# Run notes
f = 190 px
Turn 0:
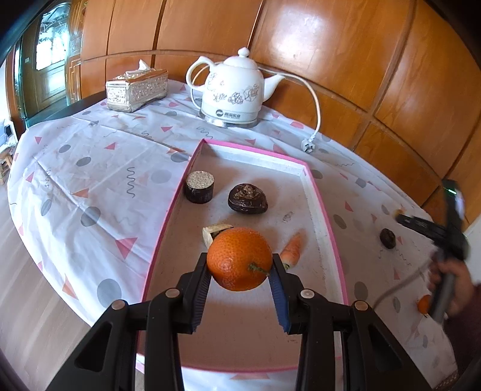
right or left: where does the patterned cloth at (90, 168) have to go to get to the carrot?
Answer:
right
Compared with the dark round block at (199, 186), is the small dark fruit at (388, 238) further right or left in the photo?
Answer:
right
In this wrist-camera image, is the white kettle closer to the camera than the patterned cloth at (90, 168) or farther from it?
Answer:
farther
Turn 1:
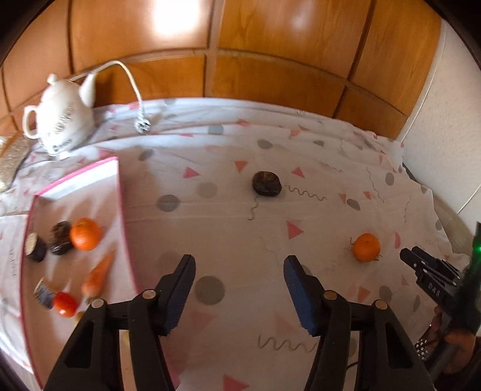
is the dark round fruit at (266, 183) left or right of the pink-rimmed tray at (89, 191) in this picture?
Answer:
right
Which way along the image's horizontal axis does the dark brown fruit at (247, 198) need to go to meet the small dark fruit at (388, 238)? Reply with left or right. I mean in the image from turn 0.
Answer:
right
